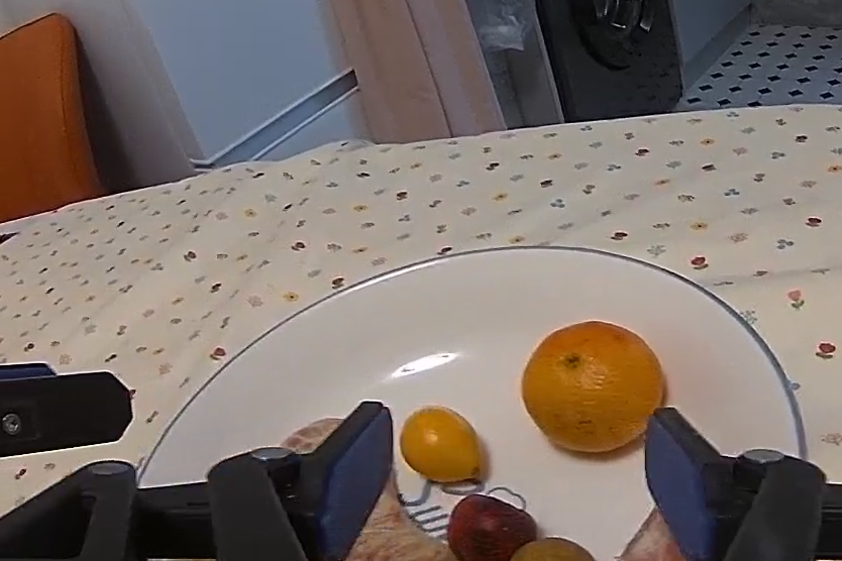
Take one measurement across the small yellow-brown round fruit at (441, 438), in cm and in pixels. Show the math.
Actual size: about 2.4 cm
Edge pixels: (441, 408), (441, 482)
Size in pixels = 482 - 408 = 74 px
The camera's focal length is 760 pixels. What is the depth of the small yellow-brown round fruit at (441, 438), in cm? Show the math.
Distance from the camera = focal length * actual size / size in pixels = 760 * 2.4 / 74 = 24.6 cm
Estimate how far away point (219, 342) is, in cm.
33.9
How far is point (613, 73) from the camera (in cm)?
184.8
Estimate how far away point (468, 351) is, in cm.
27.4
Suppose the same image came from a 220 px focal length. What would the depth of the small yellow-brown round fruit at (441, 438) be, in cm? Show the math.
Distance from the camera = focal length * actual size / size in pixels = 220 * 2.4 / 74 = 7.1 cm
